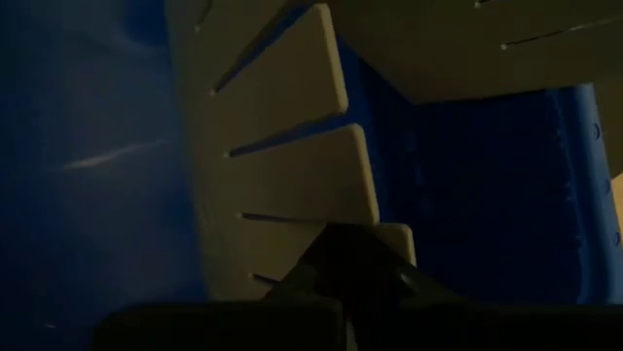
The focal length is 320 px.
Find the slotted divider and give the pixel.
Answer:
(394, 239)

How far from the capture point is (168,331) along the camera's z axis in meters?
0.04

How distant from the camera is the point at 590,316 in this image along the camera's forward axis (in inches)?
1.40

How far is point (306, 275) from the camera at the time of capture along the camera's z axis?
0.07 meters

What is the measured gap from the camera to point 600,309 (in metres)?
0.04
